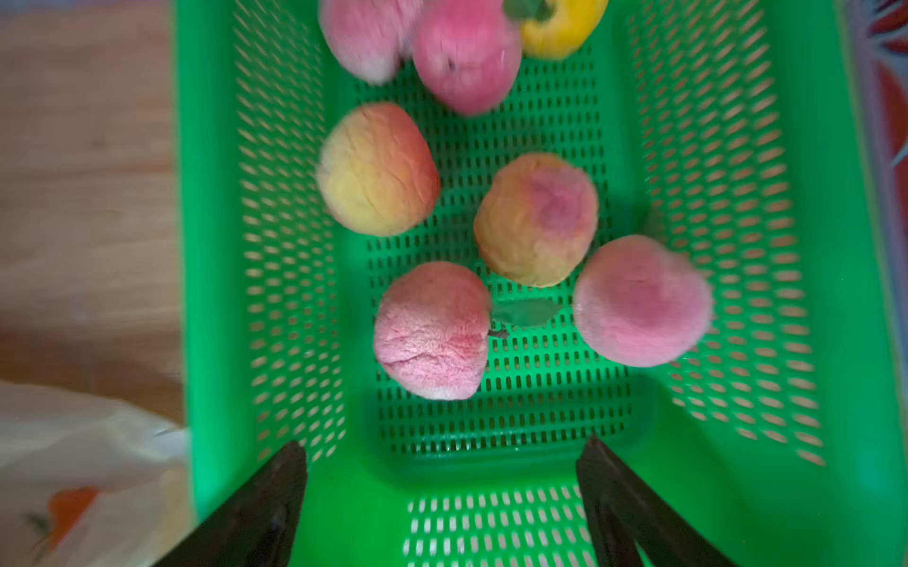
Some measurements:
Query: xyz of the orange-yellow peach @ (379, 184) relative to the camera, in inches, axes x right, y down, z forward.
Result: (-1.3, -1.7, 6.4)
